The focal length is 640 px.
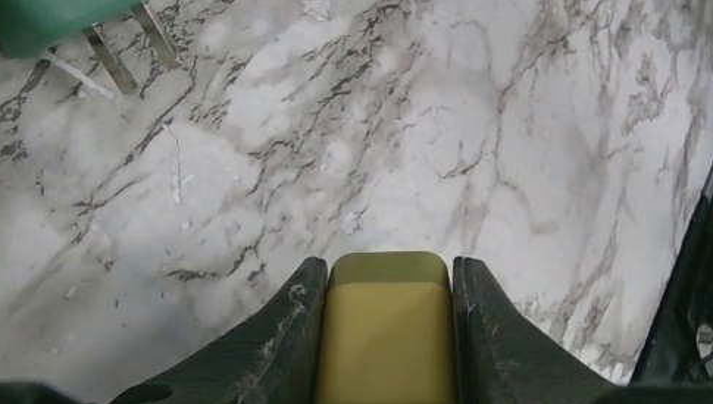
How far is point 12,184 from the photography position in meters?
0.144

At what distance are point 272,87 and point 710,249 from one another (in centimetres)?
37.6

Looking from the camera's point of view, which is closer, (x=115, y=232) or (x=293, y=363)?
(x=293, y=363)

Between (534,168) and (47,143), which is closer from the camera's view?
(47,143)

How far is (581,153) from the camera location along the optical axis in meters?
0.320

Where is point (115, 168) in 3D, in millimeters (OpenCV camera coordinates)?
(-57, -8, 158)

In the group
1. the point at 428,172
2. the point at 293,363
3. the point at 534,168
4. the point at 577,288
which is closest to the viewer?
the point at 293,363

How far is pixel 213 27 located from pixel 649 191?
30.4cm

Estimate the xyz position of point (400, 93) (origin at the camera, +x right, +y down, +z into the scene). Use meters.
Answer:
(0.016, -0.039, 0.226)

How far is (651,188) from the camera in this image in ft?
1.258

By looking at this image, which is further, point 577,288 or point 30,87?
point 577,288

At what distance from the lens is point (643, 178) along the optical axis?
1.226ft

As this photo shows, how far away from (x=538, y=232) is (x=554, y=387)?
8.84 inches

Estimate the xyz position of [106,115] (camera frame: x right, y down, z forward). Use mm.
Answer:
(-58, -21, 157)

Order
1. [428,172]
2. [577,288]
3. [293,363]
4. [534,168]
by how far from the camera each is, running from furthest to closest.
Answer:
[577,288] → [534,168] → [428,172] → [293,363]

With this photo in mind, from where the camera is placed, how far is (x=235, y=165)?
0.181m

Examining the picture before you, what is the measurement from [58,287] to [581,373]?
0.118 metres

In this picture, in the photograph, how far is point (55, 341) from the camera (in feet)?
0.489

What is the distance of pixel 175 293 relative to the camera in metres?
0.168

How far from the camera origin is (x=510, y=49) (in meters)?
0.276

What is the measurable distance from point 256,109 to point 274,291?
0.053 m

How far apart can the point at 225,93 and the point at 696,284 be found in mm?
369

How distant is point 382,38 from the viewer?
221mm
